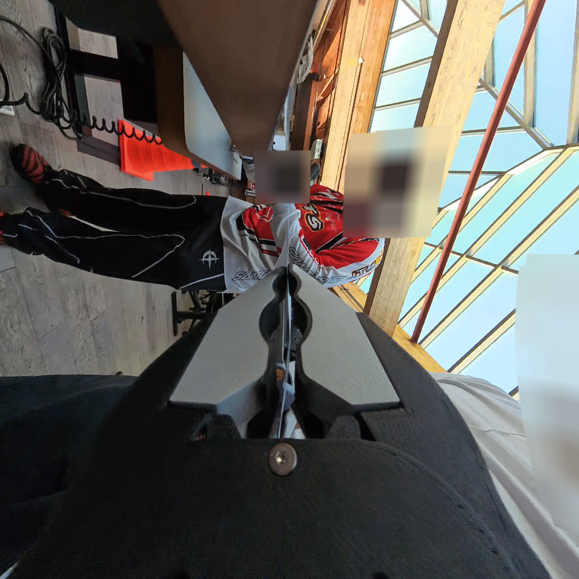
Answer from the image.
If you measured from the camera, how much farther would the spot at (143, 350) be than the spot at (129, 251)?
131.7 centimeters
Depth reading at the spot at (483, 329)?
404.3 centimeters
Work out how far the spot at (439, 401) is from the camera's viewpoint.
6.5 centimeters
